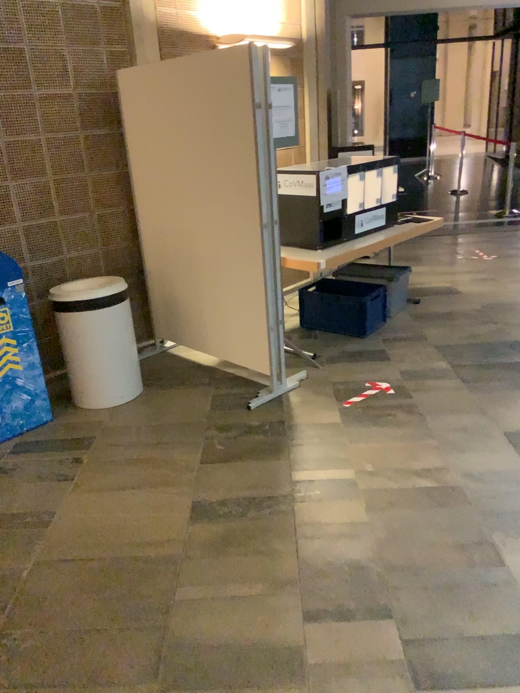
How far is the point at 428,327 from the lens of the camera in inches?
173

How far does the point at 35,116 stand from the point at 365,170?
2.27 metres

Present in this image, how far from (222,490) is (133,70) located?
8.54 feet

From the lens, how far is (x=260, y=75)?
2.93 m

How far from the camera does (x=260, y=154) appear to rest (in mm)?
3059

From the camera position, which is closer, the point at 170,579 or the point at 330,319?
the point at 170,579

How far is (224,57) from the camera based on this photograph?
116 inches

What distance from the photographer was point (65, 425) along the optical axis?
3361mm

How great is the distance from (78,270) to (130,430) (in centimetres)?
128

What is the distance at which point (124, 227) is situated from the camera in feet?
13.4

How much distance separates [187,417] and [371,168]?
2313 mm

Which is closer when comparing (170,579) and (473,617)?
(473,617)

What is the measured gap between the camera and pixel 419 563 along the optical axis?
83.7 inches

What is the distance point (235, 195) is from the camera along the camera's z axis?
321 cm

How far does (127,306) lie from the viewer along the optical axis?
11.6 feet

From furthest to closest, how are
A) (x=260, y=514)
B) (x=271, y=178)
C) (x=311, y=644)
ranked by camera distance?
(x=271, y=178)
(x=260, y=514)
(x=311, y=644)

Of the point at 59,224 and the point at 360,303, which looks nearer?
the point at 59,224

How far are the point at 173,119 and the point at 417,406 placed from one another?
2.20 meters

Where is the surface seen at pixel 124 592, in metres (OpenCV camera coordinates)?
(-0.49, 0.93, 2.09)

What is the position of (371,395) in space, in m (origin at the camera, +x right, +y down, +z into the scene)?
(0.67, 0.34, 3.42)

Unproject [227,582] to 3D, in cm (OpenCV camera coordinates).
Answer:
(-12, 89, 211)

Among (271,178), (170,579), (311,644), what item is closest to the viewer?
(311,644)

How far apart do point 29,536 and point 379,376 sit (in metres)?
2.21
